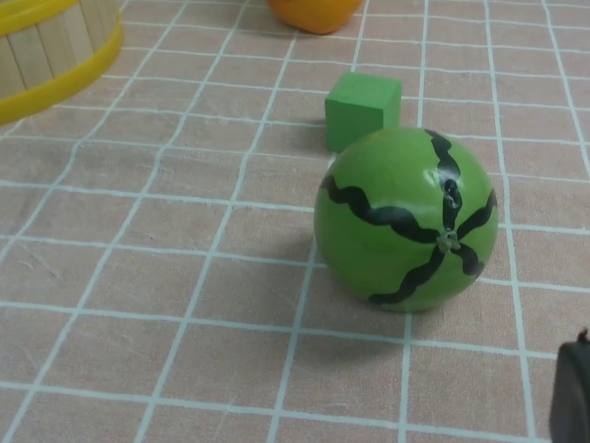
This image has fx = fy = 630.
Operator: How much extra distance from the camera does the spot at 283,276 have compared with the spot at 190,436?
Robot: Approximately 6.1cm
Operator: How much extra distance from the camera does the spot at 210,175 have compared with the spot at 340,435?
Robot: Approximately 12.8cm
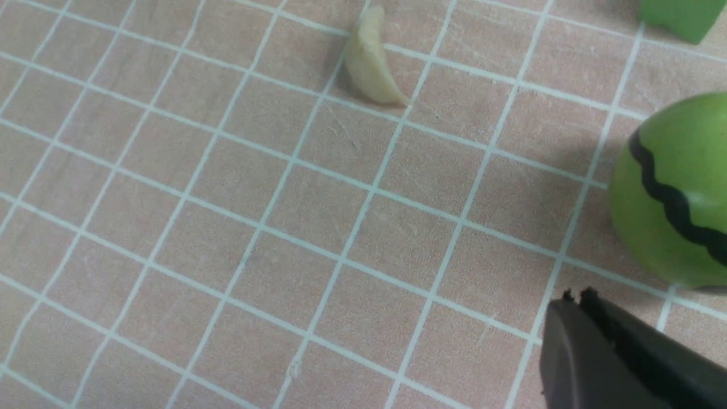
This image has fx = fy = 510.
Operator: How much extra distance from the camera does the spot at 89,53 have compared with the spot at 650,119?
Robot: Approximately 13.1cm
